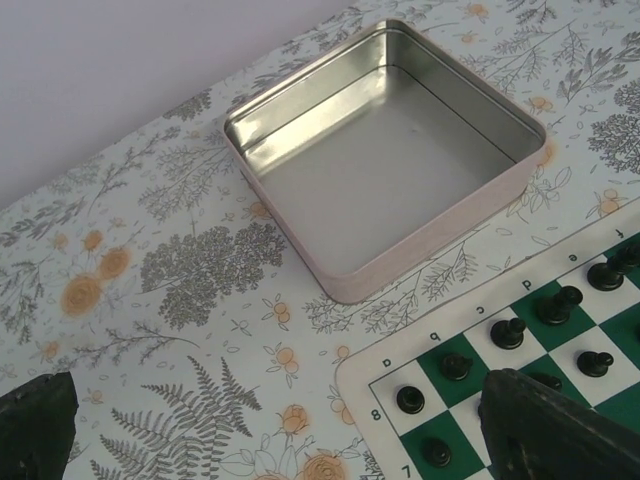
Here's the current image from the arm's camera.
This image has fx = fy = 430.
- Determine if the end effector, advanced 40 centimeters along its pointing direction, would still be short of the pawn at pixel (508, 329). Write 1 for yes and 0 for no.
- 0
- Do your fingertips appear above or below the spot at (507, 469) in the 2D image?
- Above.
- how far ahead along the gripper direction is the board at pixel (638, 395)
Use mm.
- 124 millimeters.
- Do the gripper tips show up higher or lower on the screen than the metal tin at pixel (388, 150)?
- Lower.
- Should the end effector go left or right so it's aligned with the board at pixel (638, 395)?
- Right.
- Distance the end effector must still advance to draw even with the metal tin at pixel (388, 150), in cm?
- 30.4 centimeters.
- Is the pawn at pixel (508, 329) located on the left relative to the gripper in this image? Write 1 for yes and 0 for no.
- 0
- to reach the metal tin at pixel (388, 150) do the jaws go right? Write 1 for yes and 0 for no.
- 1
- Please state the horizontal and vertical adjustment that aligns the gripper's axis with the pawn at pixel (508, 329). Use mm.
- Right 149 millimeters and down 96 millimeters.
